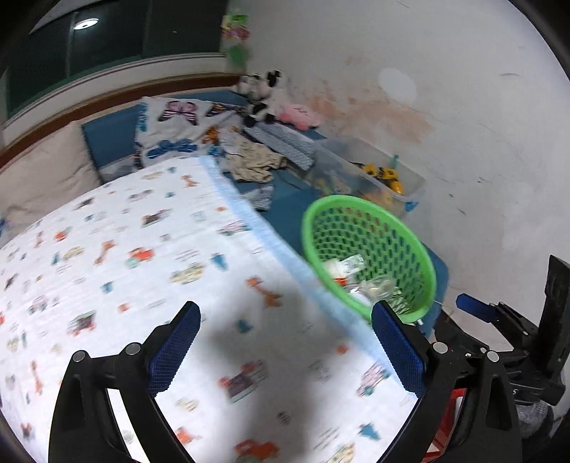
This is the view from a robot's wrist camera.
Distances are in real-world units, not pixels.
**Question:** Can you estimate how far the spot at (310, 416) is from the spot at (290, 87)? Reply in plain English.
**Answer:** Somewhere around 145 centimeters.

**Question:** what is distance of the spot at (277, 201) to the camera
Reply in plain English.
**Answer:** It's 90 centimeters away.

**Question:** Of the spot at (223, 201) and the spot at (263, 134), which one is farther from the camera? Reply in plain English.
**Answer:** The spot at (263, 134) is deeper.

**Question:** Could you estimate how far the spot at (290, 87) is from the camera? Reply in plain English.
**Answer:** Looks like 109 centimeters.

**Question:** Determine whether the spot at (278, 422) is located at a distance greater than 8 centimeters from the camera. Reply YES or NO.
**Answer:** YES.

